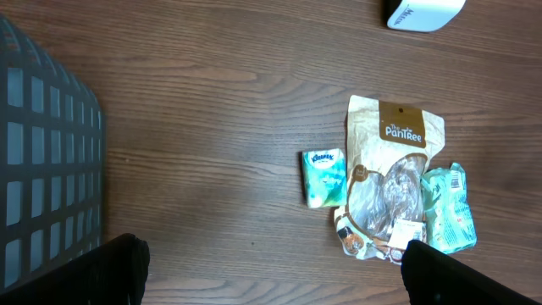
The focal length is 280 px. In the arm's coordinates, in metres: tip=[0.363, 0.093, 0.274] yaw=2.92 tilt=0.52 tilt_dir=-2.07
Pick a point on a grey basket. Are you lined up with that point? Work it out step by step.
Grey basket: pixel (52, 115)
Where the gripper would land: (239, 187)
Gap right in the image ≈ -0.146 m
Gap up in the image ≈ 0.065 m
Image right, in the arm's axes = (cos(yaw), sin(yaw)) = (cos(2.92), sin(2.92)) = (-0.976, 0.220)
Image up, in the arm's axes = (-sin(yaw), cos(yaw)) = (-0.220, -0.976)
Move = gap right × image right + gap up × image up = -0.146 × (-0.976, 0.220) + 0.065 × (-0.220, -0.976) = (0.128, -0.096) m
Goal = tip + move = (0.363, 0.093) + (0.128, -0.096) = (0.491, -0.003) m
Length of the move = √(0.128² + (-0.096)²) = 0.160 m
Lined up (within 0.02 m)? 0.160 ≥ 0.02, so no
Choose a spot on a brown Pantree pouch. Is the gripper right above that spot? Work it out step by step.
Brown Pantree pouch: pixel (395, 132)
Where the gripper would land: (239, 187)
Gap right in the image ≈ 0.213 m
Gap up in the image ≈ 0.077 m
Image right, in the arm's axes = (cos(yaw), sin(yaw)) = (cos(2.92), sin(2.92)) = (-0.976, 0.220)
Image up, in the arm's axes = (-sin(yaw), cos(yaw)) = (-0.220, -0.976)
Move = gap right × image right + gap up × image up = 0.213 × (-0.976, 0.220) + 0.077 × (-0.220, -0.976) = (-0.225, -0.028) m
Goal = tip + move = (0.363, 0.093) + (-0.225, -0.028) = (0.138, 0.065) m
Length of the move = √((-0.225)² + (-0.028)²) = 0.227 m
Lined up (within 0.02 m)? 0.227 ≥ 0.02, so no
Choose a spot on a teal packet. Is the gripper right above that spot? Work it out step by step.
Teal packet: pixel (449, 216)
Where the gripper would land: (239, 187)
Gap right in the image ≈ 0.298 m
Gap up in the image ≈ -0.041 m
Image right, in the arm's axes = (cos(yaw), sin(yaw)) = (cos(2.92), sin(2.92)) = (-0.976, 0.220)
Image up, in the arm's axes = (-sin(yaw), cos(yaw)) = (-0.220, -0.976)
Move = gap right × image right + gap up × image up = 0.298 × (-0.976, 0.220) + (-0.041) × (-0.220, -0.976) = (-0.282, 0.106) m
Goal = tip + move = (0.363, 0.093) + (-0.282, 0.106) = (0.081, 0.199) m
Length of the move = √((-0.282)² + 0.106²) = 0.301 m
Lined up (within 0.02 m)? 0.301 ≥ 0.02, so no
